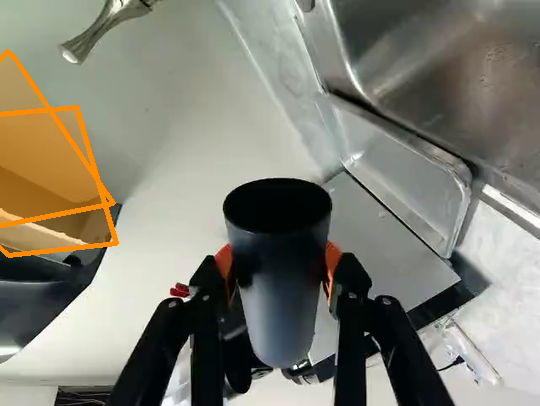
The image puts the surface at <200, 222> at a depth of 59.0 centimetres.
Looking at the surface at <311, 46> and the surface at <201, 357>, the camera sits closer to the surface at <201, 357>.
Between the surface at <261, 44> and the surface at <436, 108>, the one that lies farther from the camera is the surface at <261, 44>.
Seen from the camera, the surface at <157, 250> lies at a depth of 60.6 centimetres.
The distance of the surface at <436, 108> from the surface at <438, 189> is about 10.5 centimetres.
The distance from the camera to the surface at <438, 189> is 27.7 centimetres.
